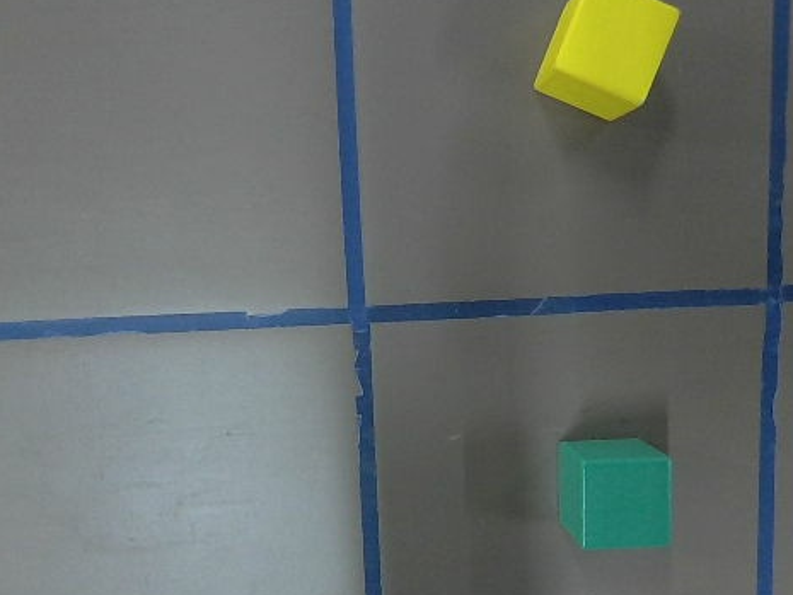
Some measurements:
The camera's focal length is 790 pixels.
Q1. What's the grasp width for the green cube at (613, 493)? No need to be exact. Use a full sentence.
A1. Width-wise, the green cube at (613, 493) comes in at 0.06 meters.

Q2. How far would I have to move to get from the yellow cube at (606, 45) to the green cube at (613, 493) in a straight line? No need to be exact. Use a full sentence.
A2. From the yellow cube at (606, 45) to the green cube at (613, 493) it is 0.23 meters.

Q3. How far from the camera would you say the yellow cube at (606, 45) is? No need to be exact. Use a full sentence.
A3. From the lens, the yellow cube at (606, 45) is about 0.39 meters away.

